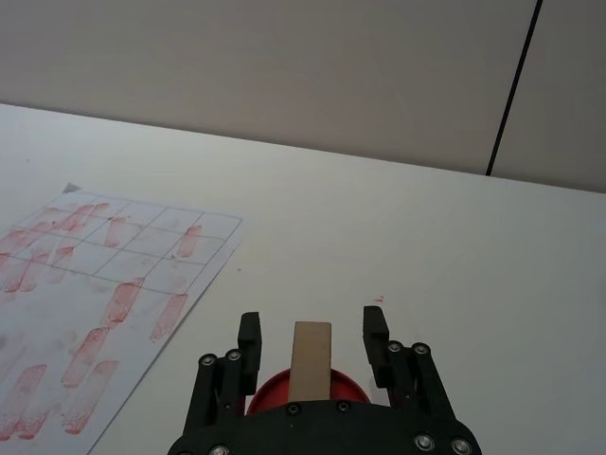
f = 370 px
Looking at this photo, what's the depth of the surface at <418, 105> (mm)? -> around 358 mm
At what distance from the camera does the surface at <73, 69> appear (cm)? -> around 48.5 cm
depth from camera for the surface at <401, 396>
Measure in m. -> around 0.130 m
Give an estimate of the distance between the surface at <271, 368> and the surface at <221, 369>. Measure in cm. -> around 7.7 cm
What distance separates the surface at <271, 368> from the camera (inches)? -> around 8.5 in
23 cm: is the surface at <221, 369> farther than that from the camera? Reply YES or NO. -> NO
